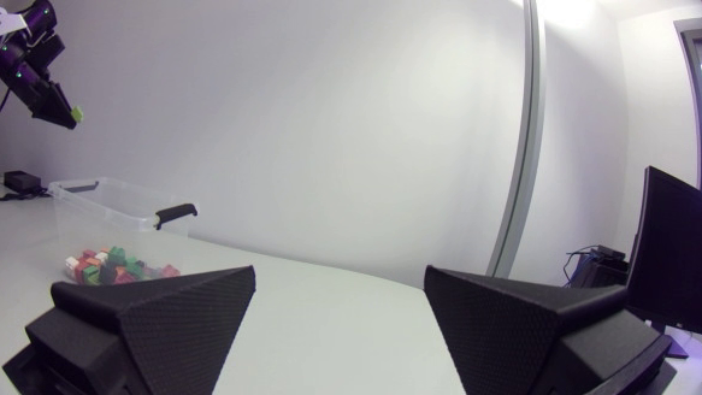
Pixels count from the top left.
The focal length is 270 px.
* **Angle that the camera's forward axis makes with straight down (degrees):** 85
